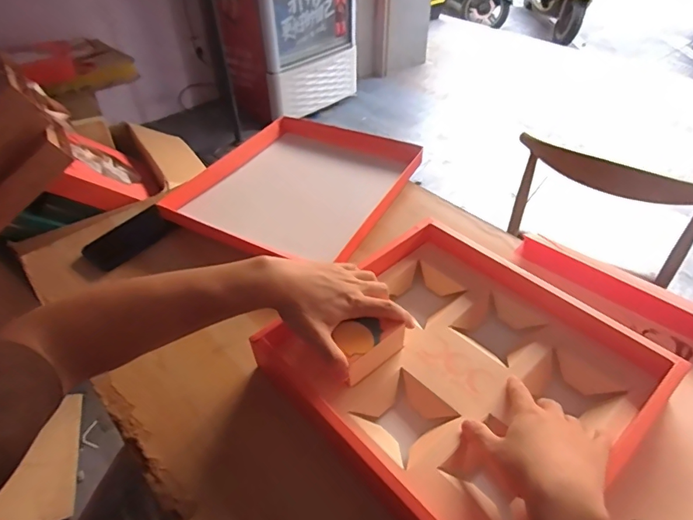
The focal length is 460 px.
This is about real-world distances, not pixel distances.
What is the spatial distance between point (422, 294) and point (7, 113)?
101.6cm

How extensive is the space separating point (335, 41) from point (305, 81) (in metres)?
0.36

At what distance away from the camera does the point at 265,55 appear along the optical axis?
2466mm

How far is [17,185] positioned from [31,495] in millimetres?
743

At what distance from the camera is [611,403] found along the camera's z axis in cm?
49.6

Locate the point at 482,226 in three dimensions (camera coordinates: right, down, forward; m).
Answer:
(0.228, -0.056, 0.777)

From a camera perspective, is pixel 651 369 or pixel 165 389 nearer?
pixel 651 369

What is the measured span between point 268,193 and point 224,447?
0.56 m

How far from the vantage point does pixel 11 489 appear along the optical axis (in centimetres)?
107.8

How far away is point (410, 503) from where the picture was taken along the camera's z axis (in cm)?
42.3

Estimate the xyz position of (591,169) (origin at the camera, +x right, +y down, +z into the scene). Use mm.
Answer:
(533, -196, 1007)

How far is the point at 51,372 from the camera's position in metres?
0.40

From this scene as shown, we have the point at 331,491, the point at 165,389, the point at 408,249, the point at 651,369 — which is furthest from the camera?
the point at 408,249

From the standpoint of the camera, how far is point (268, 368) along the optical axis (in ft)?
1.75

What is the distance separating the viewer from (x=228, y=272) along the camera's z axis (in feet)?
1.59

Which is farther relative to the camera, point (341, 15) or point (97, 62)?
point (341, 15)

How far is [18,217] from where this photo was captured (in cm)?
118.8

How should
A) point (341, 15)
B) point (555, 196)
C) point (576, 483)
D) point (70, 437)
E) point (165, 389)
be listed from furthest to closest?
1. point (341, 15)
2. point (555, 196)
3. point (70, 437)
4. point (165, 389)
5. point (576, 483)

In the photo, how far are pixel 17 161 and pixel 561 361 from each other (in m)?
1.25

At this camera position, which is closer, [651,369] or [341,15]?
[651,369]

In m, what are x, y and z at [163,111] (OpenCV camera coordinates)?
(-1.045, -0.852, 2.650)

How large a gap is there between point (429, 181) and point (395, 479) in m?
1.91

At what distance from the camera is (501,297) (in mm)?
604
